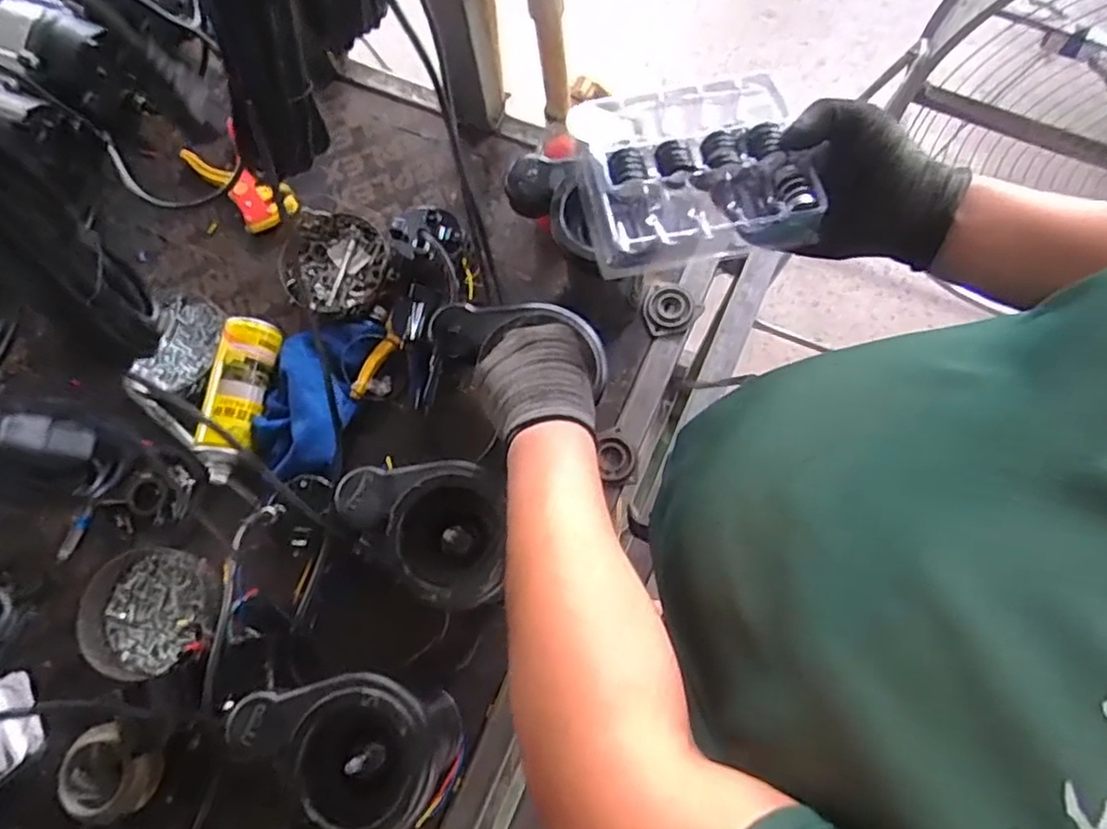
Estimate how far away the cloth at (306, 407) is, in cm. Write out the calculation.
Edges: (338, 321), (284, 481)
True span ≈ 19.3 cm
Apparent span = sqrt((338 - 284)^2 + (481 - 321)^2) = 169 px
Focal length ≈ 660 px
Distance = focal length * true span / apparent span = 660 * 19.3 / 169 = 75.4 cm
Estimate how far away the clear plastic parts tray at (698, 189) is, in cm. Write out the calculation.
Edges: (581, 194), (810, 157)
True span ≈ 17.5 cm
Apparent span = sqrt((810 - 581)^2 + (194 - 157)^2) = 232 px
Distance = focal length * true span / apparent span = 660 * 17.5 / 232 = 49.8 cm
